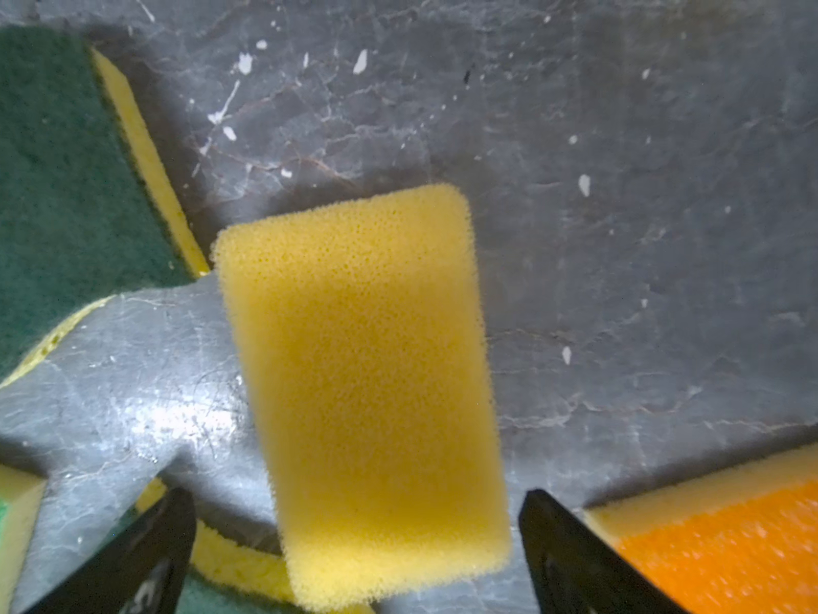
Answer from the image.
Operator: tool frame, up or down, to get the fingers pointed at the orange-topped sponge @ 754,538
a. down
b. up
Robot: a
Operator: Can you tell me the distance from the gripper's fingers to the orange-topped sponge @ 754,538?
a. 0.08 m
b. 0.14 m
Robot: b
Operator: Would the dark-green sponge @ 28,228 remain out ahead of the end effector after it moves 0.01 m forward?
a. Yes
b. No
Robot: a
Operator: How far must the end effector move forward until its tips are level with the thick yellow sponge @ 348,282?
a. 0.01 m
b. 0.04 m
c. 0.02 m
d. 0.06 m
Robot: c
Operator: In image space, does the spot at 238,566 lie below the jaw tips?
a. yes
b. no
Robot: a
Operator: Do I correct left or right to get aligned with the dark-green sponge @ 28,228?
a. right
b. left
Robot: b
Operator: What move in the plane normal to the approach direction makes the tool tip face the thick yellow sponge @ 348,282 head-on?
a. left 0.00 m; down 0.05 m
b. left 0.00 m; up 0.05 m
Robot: b
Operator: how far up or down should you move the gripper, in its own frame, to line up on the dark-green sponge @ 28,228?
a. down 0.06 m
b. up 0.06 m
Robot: b
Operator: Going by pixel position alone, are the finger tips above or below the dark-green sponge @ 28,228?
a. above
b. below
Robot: b
